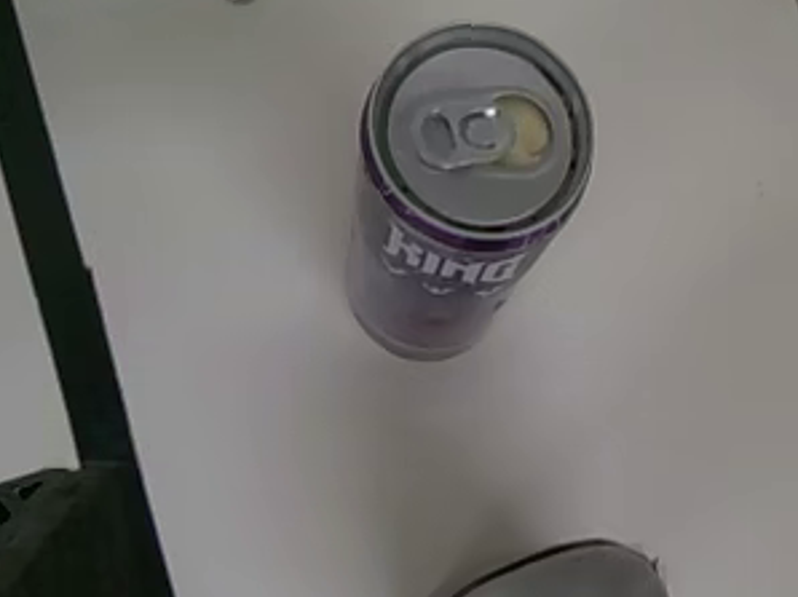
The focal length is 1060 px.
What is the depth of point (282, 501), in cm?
37.5
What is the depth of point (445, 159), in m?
0.248
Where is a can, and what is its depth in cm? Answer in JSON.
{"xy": [477, 119], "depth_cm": 25.1}
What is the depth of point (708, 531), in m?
0.409
